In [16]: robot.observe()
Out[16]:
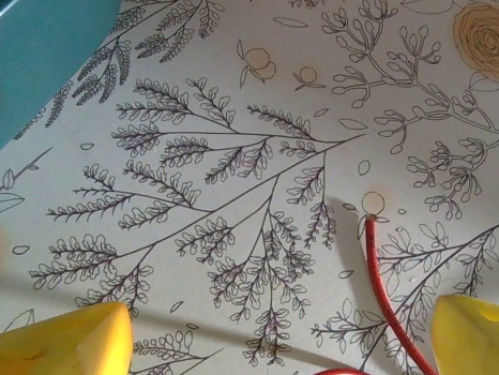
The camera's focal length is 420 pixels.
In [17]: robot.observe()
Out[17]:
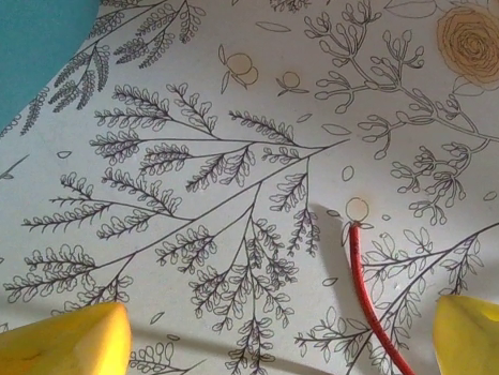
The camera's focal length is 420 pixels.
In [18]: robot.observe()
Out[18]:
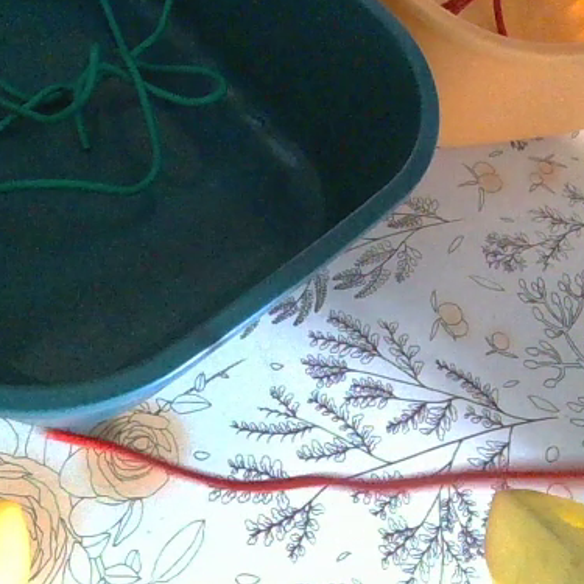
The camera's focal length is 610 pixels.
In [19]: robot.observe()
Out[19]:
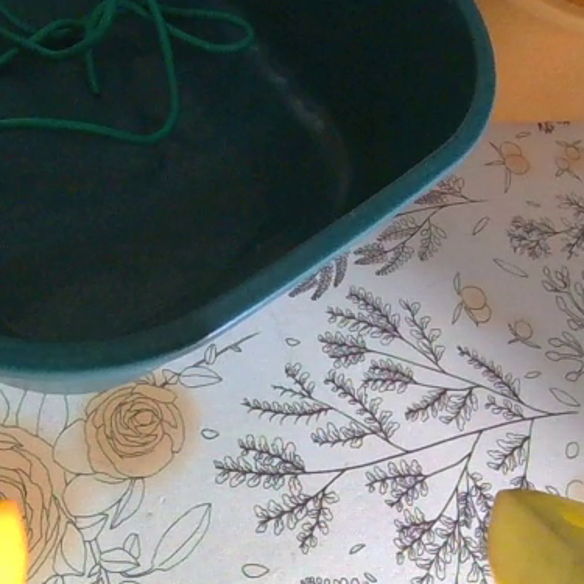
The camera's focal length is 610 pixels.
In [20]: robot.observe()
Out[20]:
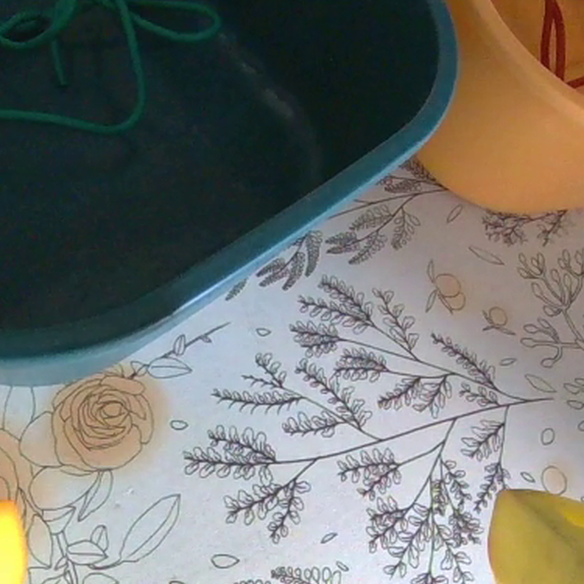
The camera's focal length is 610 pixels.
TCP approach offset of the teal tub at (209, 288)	1.2 inches
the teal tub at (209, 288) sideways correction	0.3 inches left
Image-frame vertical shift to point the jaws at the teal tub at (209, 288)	up
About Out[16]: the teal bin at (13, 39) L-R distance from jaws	2.2 inches left
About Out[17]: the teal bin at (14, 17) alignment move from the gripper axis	2.2 inches left / 2.4 inches up
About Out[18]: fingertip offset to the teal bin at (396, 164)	1.5 inches right / 1.3 inches up / 3.8 inches forward
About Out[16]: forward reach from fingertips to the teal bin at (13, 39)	0.8 inches
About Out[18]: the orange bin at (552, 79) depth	8.0 inches
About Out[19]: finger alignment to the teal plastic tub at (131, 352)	0.8 inches left / 0.8 inches up
